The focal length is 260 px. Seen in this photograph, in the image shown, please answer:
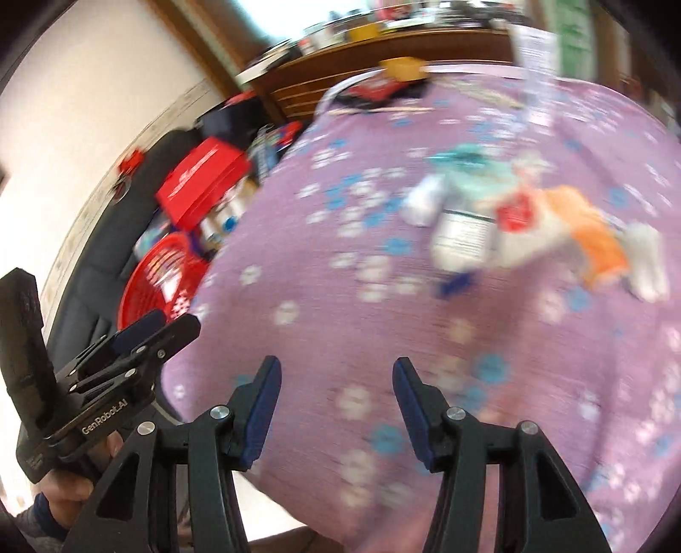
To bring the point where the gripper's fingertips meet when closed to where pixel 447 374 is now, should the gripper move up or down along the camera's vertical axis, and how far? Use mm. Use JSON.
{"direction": "down", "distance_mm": 23}

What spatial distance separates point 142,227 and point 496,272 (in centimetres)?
128.5

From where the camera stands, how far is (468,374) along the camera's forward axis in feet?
0.539

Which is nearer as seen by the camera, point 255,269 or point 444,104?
point 255,269

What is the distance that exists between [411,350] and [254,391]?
0.445 ft

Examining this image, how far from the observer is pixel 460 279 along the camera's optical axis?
0.200 metres

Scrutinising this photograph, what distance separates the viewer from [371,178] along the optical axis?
299mm

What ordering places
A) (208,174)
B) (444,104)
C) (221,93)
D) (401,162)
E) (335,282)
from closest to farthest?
(335,282) < (401,162) < (444,104) < (208,174) < (221,93)

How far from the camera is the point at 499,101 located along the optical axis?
286 millimetres

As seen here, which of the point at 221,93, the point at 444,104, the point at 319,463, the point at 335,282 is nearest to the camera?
the point at 319,463

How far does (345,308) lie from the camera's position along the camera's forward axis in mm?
232

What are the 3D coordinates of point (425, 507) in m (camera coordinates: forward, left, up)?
(0.127, -0.061, -0.147)

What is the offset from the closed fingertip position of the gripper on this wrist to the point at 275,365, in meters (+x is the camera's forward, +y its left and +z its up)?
(-0.018, 0.028, 0.005)

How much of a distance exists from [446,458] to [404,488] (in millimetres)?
117

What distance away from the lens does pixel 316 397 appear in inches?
7.99

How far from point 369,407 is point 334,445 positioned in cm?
4.1

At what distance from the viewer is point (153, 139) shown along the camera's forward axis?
100.2 cm

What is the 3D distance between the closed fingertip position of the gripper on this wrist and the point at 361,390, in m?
0.077

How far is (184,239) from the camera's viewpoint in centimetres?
35.5

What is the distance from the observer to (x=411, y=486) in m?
0.138

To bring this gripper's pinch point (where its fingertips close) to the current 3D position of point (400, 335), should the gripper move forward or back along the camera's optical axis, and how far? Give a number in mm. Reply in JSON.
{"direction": "forward", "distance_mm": 72}

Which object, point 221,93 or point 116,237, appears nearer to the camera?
point 116,237

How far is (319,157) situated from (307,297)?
0.242 meters

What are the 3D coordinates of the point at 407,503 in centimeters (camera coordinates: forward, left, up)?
(13.2, -4.9, -14.5)

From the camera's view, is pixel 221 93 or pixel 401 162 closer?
pixel 401 162

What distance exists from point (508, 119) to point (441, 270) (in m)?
0.299

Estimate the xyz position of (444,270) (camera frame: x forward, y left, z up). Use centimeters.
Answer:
(21.1, -9.3, 2.0)
